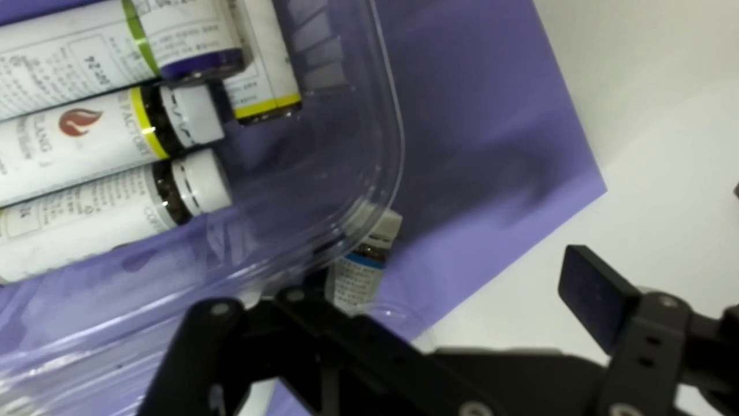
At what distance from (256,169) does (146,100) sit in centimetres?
4.7

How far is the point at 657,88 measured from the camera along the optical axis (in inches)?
8.44

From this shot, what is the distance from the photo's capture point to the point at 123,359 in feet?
0.558

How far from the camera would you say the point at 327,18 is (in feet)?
0.526

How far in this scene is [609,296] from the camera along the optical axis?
0.129 meters

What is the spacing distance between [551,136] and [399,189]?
0.080 m

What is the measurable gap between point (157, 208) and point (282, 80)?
57mm

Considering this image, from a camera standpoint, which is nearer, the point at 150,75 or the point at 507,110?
the point at 150,75

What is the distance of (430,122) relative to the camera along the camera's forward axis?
0.600 ft

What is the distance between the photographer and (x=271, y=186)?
0.552 feet

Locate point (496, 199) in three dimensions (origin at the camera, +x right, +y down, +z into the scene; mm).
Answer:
(60, -5, 202)

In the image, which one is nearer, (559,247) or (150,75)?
(150,75)

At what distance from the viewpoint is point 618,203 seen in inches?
8.88

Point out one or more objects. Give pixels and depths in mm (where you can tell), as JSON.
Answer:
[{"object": "loose bottle", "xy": [358, 277], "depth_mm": 165}, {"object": "clear box", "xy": [335, 138]}]

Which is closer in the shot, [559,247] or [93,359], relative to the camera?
[93,359]

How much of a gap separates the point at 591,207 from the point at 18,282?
252mm

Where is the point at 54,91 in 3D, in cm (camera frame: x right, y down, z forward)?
(-9.2, -3.5, 12.3)

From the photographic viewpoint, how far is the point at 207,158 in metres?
0.139
